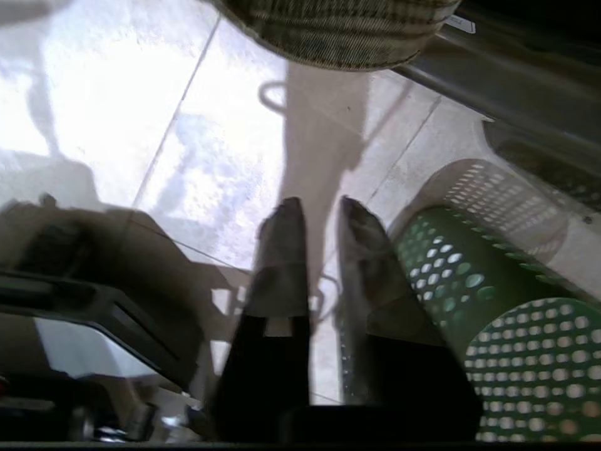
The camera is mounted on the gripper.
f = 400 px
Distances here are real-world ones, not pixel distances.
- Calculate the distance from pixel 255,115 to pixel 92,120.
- 248 millimetres.
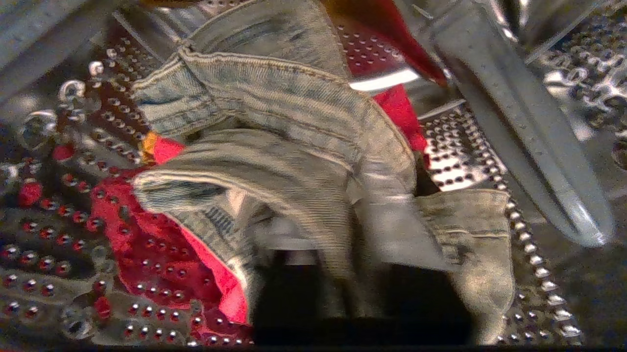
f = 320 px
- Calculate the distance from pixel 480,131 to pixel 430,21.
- 157 millimetres.
